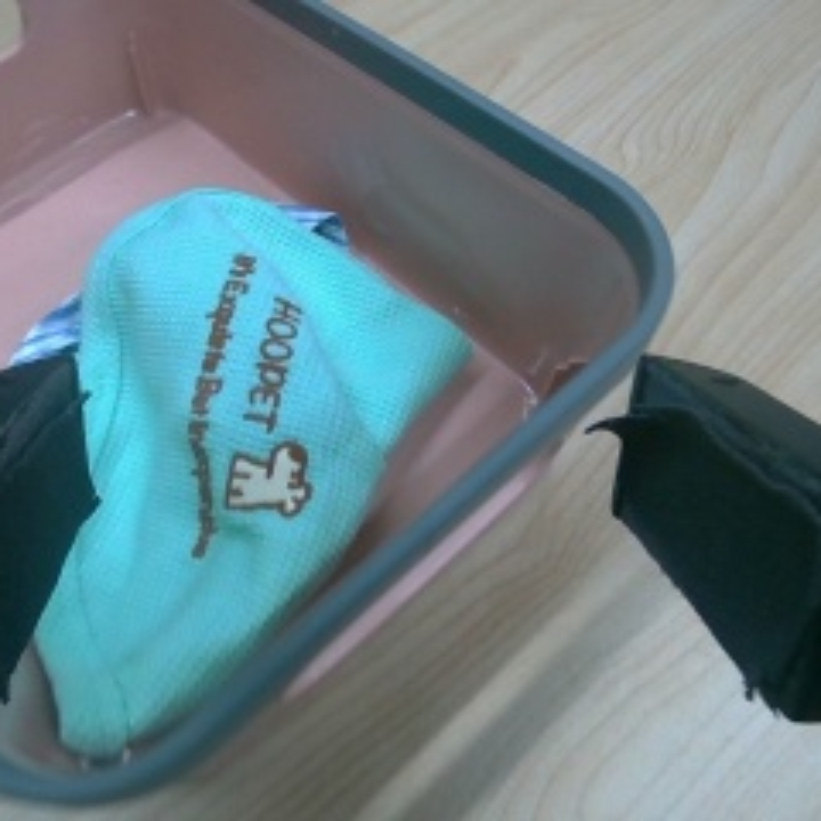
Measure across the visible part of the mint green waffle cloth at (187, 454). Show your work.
True size ≈ 15.6 cm
Endpoints: (48, 673), (324, 240)
Apparent size = √((324 - 48)² + (673 - 240)²) = 513 px
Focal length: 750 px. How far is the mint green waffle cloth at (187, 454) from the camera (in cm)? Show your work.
Depth = focal length × true size / apparent size = 750 × 15.6 / 513 = 22.8 cm
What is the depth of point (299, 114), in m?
0.275
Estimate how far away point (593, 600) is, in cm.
22.2
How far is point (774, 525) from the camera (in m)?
0.074
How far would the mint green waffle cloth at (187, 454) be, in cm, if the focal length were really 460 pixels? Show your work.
Depth = focal length × true size / apparent size = 460 × 15.6 / 513 = 14.0 cm
